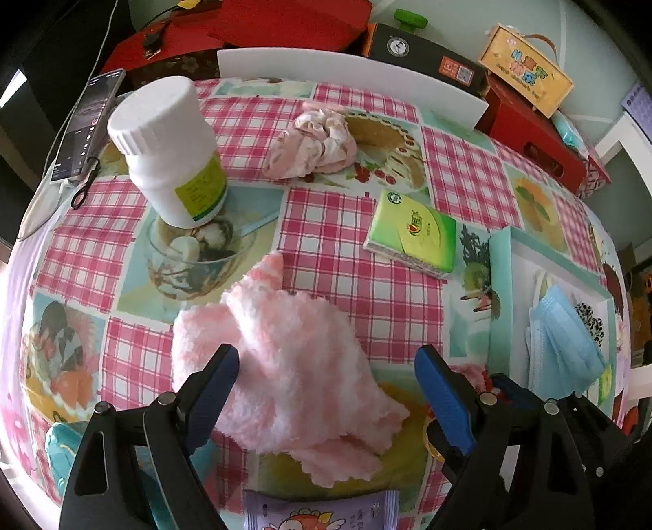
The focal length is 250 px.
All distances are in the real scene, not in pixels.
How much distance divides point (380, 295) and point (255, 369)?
0.316 feet

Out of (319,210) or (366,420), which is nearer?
(366,420)

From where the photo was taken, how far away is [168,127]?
0.271ft

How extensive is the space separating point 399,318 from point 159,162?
171 mm

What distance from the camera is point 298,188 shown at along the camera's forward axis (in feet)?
0.604

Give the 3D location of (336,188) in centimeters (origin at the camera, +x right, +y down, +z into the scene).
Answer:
(0.9, -7.2, 18.8)

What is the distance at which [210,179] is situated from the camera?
0.134m

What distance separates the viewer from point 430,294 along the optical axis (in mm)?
169

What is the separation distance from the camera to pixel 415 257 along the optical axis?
15.6 centimetres

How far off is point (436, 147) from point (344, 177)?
0.401ft

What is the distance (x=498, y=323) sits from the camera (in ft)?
0.503

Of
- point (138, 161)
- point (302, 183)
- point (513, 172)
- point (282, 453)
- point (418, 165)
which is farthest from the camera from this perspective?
point (513, 172)

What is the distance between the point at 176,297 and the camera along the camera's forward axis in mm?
148

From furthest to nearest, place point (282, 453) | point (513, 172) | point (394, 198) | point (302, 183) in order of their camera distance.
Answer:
point (513, 172), point (302, 183), point (394, 198), point (282, 453)

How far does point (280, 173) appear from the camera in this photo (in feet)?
0.516

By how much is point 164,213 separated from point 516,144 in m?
0.532

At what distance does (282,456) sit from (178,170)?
0.574 feet

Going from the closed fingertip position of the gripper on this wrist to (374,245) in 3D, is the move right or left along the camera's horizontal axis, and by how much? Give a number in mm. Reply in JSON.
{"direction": "right", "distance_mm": 32}

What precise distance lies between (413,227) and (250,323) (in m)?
0.119

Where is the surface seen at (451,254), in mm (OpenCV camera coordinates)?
(87, -18, 157)

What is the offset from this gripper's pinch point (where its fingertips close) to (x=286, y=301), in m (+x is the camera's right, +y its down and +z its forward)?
(-0.017, -0.025, -0.016)

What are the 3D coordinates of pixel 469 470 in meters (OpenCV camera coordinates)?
(0.037, 0.048, 0.042)

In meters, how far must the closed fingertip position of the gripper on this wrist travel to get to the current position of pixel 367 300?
0.047

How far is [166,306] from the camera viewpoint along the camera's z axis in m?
0.144

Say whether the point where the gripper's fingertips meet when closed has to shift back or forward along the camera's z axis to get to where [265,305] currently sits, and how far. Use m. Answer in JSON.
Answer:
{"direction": "back", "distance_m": 0.020}

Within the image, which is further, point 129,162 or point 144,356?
point 144,356

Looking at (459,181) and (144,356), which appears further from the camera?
(459,181)
